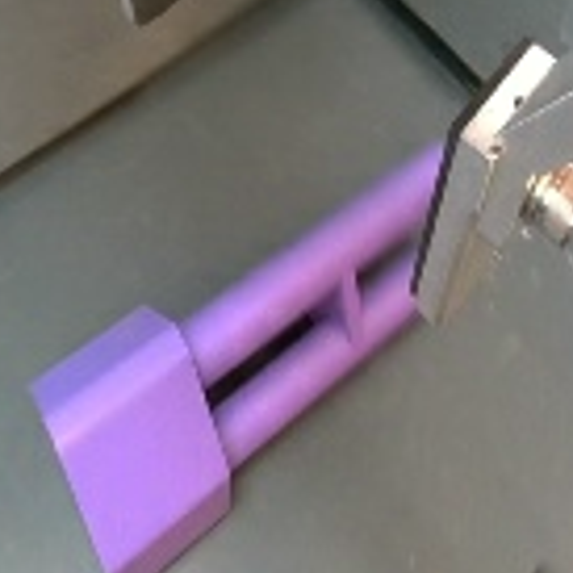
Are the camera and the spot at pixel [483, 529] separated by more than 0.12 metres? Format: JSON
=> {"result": true}
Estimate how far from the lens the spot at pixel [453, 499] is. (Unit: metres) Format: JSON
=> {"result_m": 0.222}
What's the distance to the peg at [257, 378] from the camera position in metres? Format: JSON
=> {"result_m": 0.216}
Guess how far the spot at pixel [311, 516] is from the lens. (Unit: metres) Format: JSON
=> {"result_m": 0.217}
